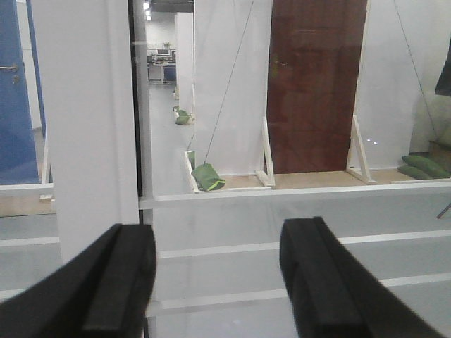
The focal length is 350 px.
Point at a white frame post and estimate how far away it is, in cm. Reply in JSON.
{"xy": [96, 127], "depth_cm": 33.7}
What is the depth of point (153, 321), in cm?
40.8
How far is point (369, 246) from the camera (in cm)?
42.9
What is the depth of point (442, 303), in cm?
47.3
